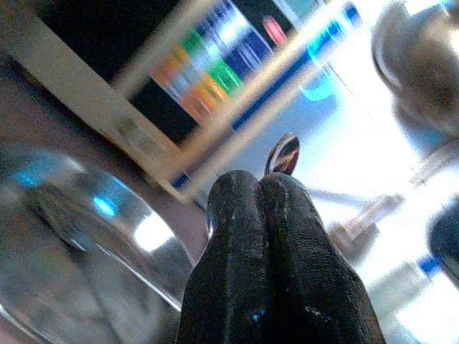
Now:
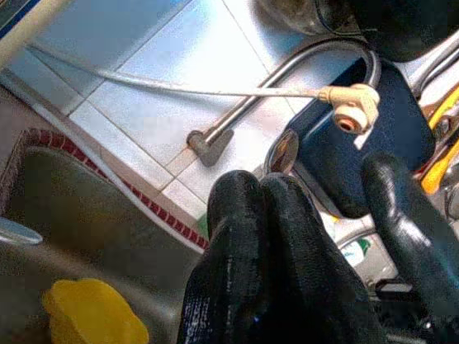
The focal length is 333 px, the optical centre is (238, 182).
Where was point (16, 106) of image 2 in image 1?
[197, 210]
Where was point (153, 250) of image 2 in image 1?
hidden
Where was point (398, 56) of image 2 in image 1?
out of view
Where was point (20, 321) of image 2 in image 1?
out of view
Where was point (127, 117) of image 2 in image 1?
hidden
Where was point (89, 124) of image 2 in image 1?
hidden
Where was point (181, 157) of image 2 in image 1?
hidden
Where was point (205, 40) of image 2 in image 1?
[348, 145]
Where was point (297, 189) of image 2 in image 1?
on the gripper
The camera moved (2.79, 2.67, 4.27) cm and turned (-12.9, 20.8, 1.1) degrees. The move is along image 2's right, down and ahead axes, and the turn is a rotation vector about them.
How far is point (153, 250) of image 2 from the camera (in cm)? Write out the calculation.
Same point in image 1: hidden, so can't triangulate
Estimated depth ≈ 52.7 cm
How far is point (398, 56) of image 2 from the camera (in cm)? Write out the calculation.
Same point in image 1: out of view, so can't triangulate
Estimated depth ≈ 45.7 cm
